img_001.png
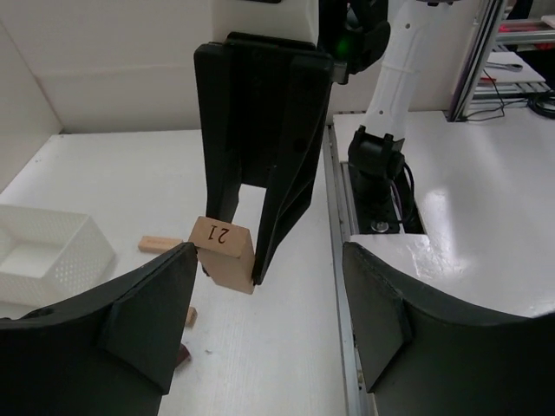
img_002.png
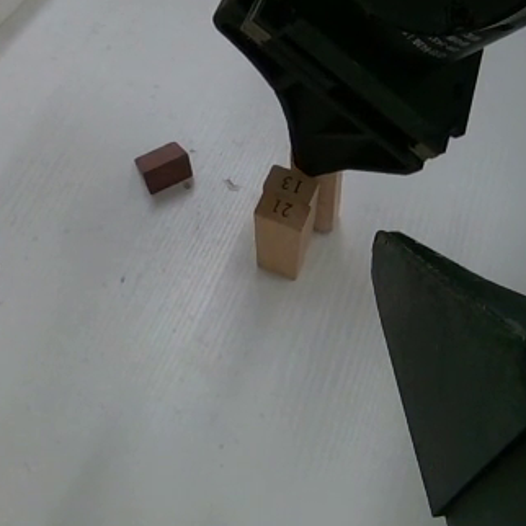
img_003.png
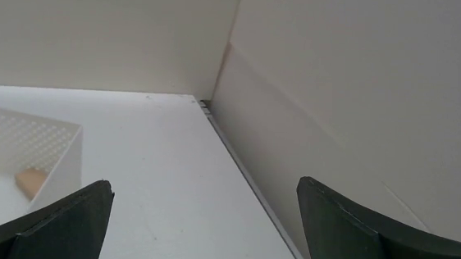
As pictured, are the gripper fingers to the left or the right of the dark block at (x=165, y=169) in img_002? right
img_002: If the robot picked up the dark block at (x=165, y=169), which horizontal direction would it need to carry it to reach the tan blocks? right
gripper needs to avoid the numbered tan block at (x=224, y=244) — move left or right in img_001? right
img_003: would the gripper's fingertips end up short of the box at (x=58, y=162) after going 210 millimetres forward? nope
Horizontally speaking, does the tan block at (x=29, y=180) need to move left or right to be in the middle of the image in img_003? right
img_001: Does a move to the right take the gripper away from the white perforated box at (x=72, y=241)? yep
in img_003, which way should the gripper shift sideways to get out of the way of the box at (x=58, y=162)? right
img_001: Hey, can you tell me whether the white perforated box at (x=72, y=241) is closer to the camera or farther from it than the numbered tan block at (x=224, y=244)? farther
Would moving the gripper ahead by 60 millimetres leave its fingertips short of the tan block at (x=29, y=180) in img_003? yep
